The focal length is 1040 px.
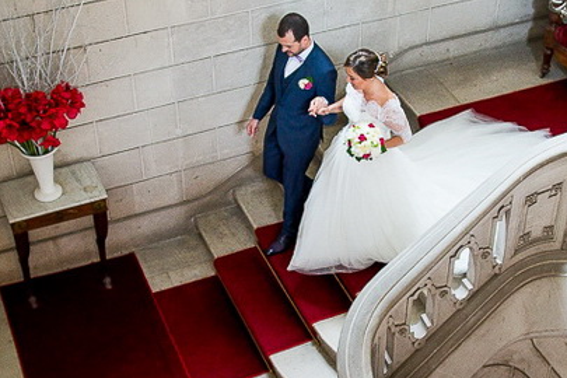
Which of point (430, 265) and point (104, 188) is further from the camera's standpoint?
point (104, 188)

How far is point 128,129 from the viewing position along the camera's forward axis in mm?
6969

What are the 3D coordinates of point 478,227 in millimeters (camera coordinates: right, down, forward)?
(1000, 198, 5322)

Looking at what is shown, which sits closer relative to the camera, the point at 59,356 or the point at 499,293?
the point at 499,293

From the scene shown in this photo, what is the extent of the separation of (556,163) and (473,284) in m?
0.85

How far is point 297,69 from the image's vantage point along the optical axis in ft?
21.7

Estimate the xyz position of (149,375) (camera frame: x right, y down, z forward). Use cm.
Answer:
(-87, 121, 678)

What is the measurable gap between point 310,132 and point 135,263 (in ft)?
5.67

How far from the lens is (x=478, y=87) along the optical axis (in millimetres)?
7606

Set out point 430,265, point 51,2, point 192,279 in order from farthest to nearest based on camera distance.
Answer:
1. point 192,279
2. point 51,2
3. point 430,265

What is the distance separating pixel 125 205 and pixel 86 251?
0.46 meters

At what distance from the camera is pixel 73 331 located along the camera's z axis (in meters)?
7.06

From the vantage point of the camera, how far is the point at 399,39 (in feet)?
24.8

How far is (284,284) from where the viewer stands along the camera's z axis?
273 inches

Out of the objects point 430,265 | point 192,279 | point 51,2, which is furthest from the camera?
point 192,279

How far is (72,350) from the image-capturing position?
22.7 ft

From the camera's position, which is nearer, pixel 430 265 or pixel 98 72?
pixel 430 265

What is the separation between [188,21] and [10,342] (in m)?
2.42

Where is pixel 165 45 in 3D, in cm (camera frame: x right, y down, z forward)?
(-75, -92, 671)

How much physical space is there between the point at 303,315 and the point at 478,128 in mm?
1670

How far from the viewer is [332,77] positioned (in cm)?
658

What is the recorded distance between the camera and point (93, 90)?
6.71 meters

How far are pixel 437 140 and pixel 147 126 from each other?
193 centimetres
